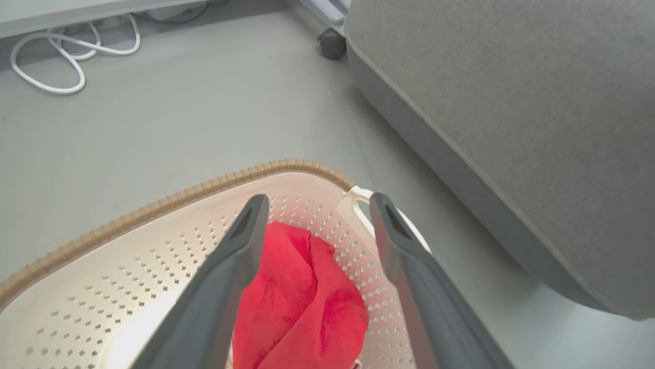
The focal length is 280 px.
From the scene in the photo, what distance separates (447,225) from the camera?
1.463 feet

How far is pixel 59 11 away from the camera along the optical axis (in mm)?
377

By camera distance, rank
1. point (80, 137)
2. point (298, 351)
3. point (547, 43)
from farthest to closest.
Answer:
point (80, 137), point (547, 43), point (298, 351)

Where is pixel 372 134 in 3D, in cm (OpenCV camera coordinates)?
(8.6, -9.5, 51.3)

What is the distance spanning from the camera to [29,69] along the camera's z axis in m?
0.407

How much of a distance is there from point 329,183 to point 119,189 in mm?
293

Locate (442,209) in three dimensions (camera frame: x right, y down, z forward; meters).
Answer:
(0.195, 0.041, 0.461)

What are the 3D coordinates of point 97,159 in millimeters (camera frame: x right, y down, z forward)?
(-316, -34, 366)

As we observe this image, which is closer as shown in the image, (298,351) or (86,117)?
(298,351)

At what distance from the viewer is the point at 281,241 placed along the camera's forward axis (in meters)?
0.275

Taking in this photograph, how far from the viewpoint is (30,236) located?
0.994ft

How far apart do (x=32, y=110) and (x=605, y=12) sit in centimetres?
68.3

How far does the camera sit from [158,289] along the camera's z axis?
271mm

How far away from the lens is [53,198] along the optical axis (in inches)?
12.97

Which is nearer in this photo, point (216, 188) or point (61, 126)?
point (216, 188)

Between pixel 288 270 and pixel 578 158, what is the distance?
11.73 inches

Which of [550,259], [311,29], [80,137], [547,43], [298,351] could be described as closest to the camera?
[298,351]

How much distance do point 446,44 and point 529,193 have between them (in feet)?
0.641

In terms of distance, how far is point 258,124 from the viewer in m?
0.461

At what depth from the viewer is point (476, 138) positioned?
1.074ft

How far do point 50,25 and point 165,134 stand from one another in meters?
0.239

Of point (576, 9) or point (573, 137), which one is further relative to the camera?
point (573, 137)

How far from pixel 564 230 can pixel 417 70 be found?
9.96 inches
